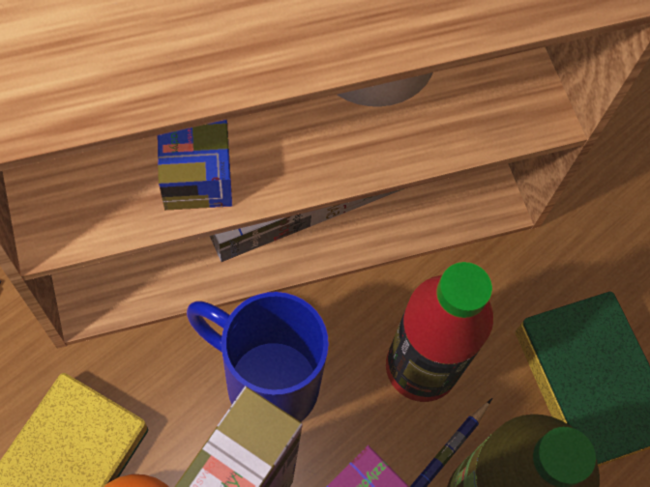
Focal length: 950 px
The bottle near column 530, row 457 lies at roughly 530 mm from the camera.
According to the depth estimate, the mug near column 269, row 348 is 702 mm from the camera.
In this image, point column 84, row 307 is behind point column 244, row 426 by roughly 210 mm.
